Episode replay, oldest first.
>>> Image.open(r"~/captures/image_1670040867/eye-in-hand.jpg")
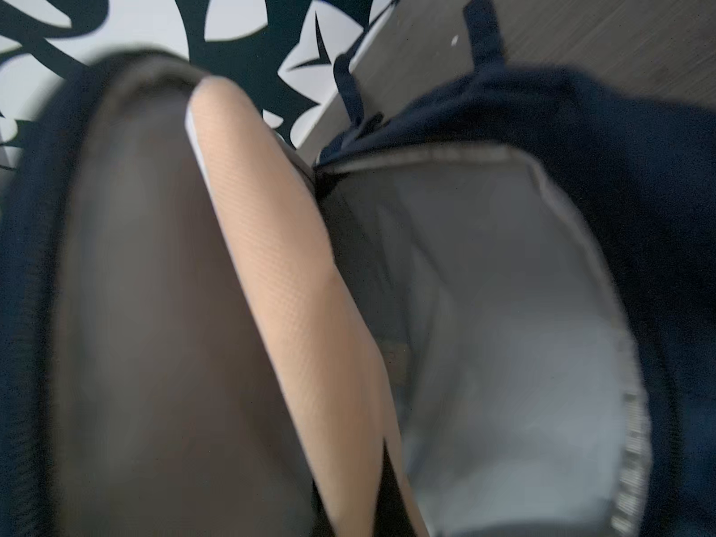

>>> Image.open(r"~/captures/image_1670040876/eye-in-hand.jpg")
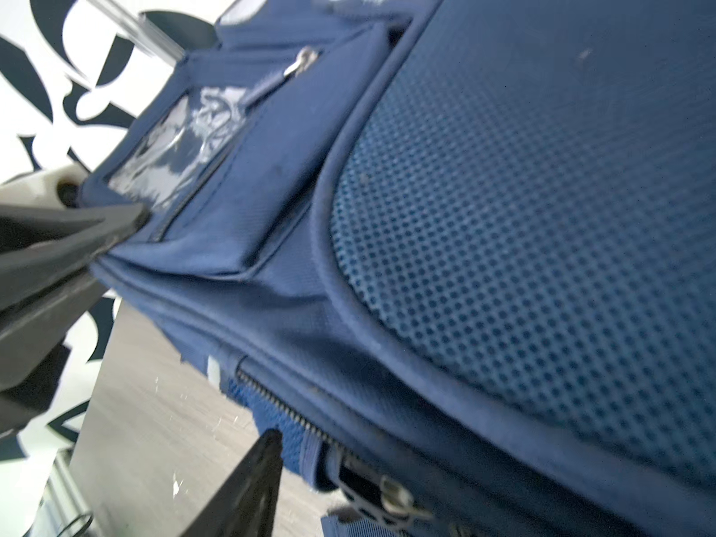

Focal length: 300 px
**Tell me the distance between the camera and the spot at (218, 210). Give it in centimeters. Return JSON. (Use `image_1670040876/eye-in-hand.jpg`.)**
{"estimate_cm": 11.3}

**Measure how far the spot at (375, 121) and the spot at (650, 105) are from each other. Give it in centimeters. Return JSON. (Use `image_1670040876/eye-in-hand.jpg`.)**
{"estimate_cm": 6.4}

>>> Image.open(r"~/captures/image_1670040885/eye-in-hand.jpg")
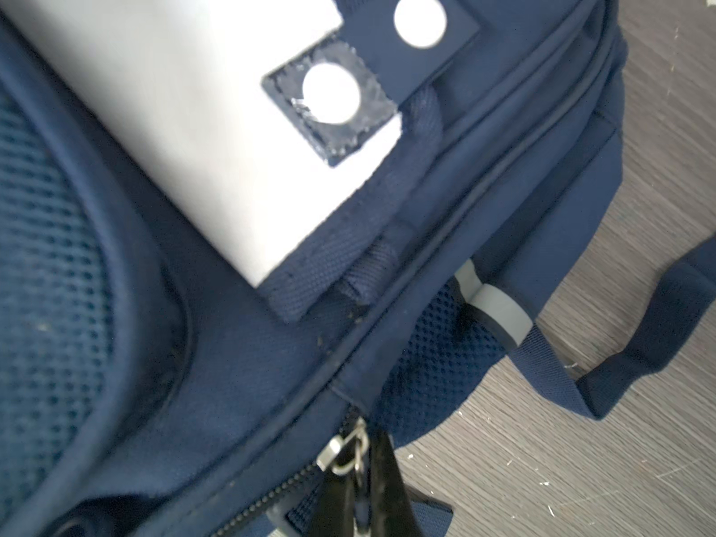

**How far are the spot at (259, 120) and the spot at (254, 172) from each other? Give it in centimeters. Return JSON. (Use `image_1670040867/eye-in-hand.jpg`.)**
{"estimate_cm": 1.5}

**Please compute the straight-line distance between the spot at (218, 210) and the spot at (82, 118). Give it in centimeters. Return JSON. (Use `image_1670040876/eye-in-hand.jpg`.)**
{"estimate_cm": 65.2}

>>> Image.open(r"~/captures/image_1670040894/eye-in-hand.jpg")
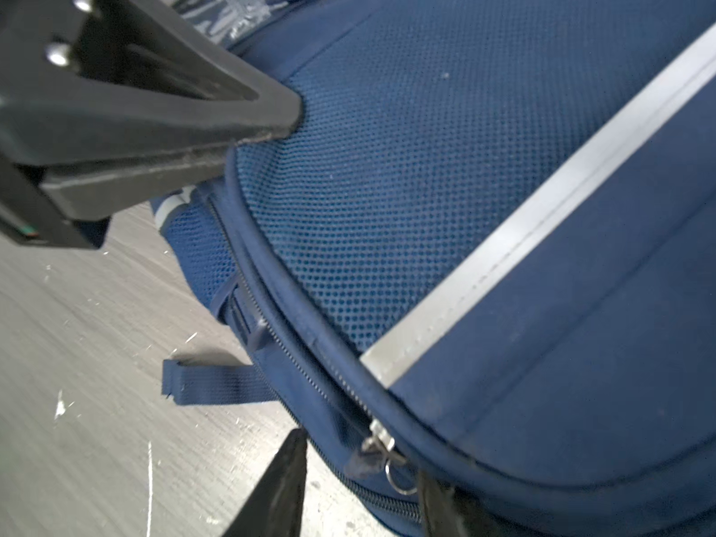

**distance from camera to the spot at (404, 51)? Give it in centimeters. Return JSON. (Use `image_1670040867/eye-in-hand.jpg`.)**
{"estimate_cm": 35.0}

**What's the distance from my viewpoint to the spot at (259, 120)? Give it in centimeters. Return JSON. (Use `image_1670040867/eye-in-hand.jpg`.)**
{"estimate_cm": 7.5}

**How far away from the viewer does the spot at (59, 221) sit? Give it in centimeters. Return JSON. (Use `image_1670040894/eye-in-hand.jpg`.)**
{"estimate_cm": 10.3}

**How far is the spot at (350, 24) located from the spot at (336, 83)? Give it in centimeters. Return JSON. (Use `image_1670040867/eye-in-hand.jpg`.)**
{"estimate_cm": 6.8}

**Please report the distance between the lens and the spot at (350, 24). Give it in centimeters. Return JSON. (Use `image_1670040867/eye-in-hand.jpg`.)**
{"estimate_cm": 40.0}

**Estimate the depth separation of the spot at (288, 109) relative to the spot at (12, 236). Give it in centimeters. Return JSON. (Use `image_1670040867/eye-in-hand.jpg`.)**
{"estimate_cm": 43.3}

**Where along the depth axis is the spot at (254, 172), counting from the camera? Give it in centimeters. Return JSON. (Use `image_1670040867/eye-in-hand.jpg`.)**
{"estimate_cm": 6.9}

